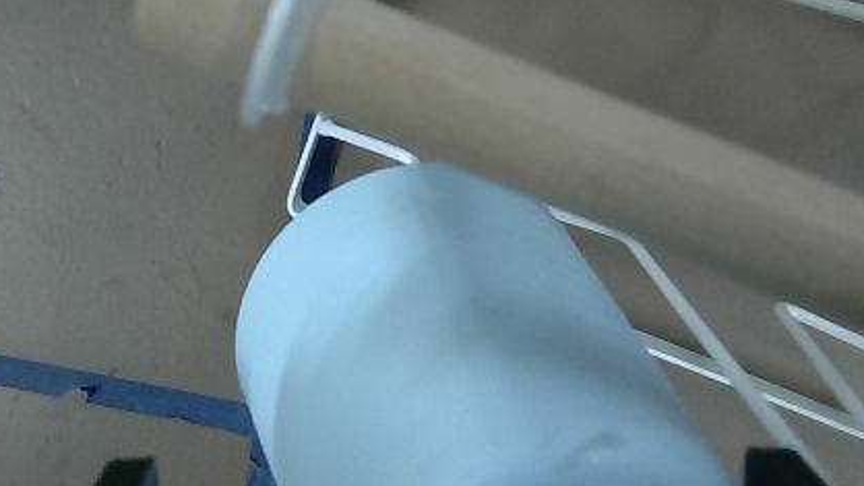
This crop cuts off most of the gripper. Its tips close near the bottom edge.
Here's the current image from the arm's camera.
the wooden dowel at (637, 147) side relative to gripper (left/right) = Right
